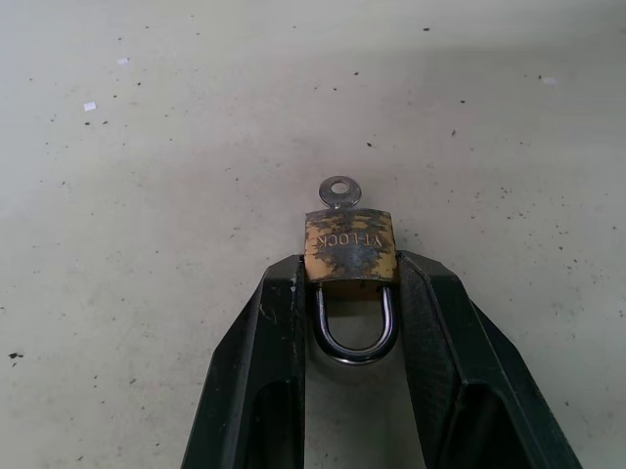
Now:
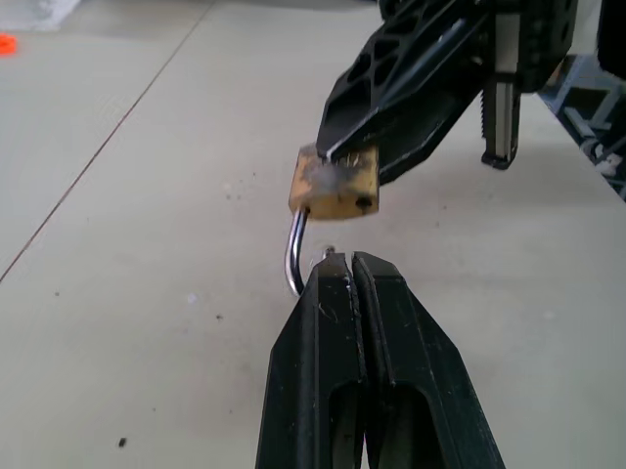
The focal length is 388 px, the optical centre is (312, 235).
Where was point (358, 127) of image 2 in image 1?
moved
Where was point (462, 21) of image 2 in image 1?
moved
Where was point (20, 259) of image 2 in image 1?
out of view
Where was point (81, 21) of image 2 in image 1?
out of view
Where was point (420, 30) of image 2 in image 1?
moved
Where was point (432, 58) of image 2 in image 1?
moved
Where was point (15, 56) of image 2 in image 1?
out of view
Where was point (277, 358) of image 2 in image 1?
on the gripper
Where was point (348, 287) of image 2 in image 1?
on the gripper
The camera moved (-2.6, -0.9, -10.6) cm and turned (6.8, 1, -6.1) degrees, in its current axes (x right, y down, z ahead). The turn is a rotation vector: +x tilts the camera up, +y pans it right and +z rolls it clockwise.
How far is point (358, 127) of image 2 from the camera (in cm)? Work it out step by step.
Same point in image 1: it moved, so can't triangulate
Estimated depth ~ 10.0 cm
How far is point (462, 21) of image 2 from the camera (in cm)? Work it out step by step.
Same point in image 1: it moved, so can't triangulate
Estimated depth ~ 10.9 cm
